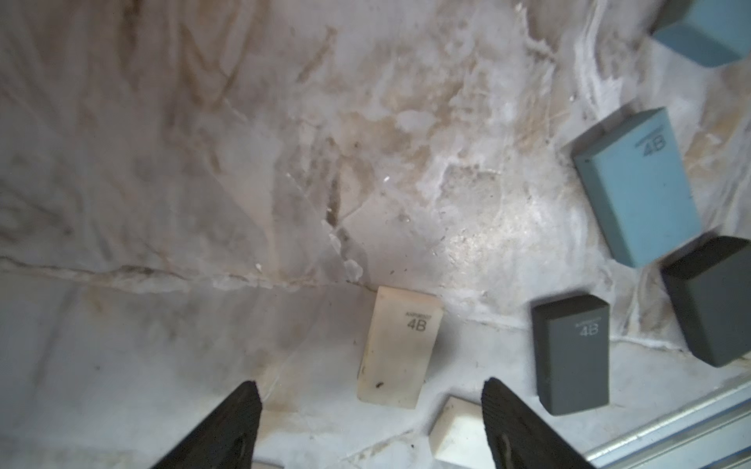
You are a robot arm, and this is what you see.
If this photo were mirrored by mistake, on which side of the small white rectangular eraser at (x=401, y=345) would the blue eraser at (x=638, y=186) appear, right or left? left
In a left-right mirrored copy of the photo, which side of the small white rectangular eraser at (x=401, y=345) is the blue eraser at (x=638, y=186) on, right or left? left
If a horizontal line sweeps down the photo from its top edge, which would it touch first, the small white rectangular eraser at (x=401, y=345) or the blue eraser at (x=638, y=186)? the blue eraser
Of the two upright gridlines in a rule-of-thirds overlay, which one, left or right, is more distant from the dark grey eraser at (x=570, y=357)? left
